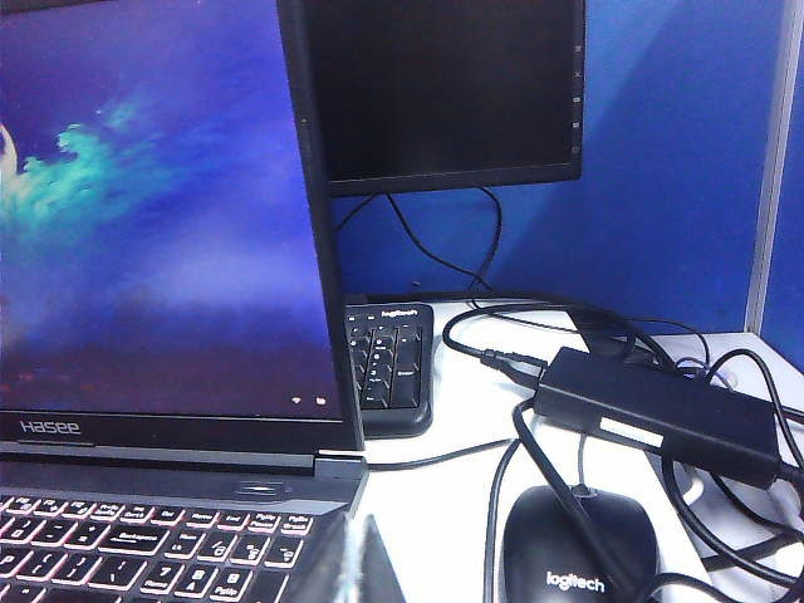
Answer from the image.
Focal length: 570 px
1. In a Cartesian frame with y pointing up over the image, would subtracting the y of the monitor at 442,93 from the y of the logo at 568,581 give a negative or positive number?
1: positive
2: negative
2
2. If a portrait-mode effect kept the foreground crisp and blurred the background, which of the monitor at 442,93 or the logo at 568,581 would end up sharper?
1: the monitor
2: the logo
2
3. Moving the logo at 568,581 and the monitor at 442,93 only sideways so that one eclipses the other as seen from the camera, which does the eclipsing, the logo at 568,581 or the monitor at 442,93?
1: the monitor
2: the logo
2
4. In the image, which direction should the monitor at 442,93 be nudged to increase its distance from the logo at 568,581, left or right?
1: right
2: left
2
5. If you listed the objects in the order a Hebrew reader scans a line, which comes first, the logo at 568,581 or the monitor at 442,93?
1: the monitor
2: the logo
2
